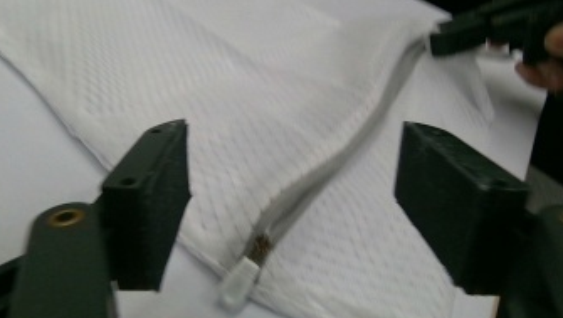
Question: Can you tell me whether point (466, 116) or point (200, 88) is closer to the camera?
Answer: Point (200, 88) is nearer the lens.

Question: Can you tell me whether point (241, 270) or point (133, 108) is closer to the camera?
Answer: Point (241, 270) is nearer the lens.

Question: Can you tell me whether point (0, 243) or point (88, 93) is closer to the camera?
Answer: Point (0, 243) is nearer the lens.

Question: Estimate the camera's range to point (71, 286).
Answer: Close to 0.052 m.

